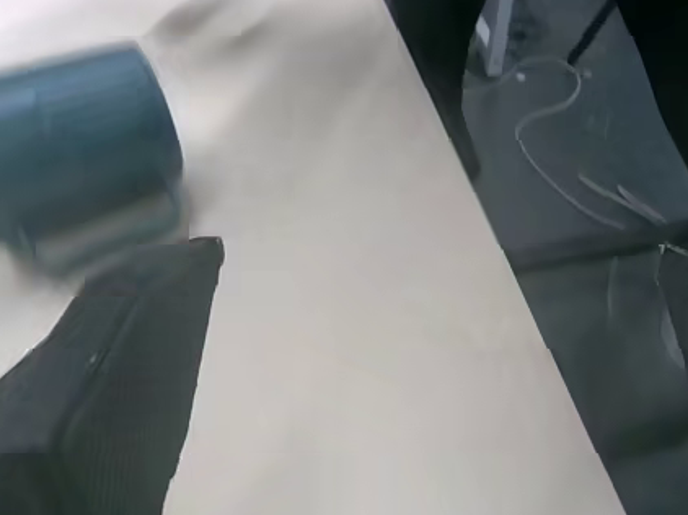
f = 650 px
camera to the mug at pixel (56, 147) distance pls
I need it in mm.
The camera is 262 millimeters from the mug at pixel (56, 147).
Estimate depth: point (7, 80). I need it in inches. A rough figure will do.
It's 10 inches away.
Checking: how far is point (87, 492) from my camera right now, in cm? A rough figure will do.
7 centimeters.
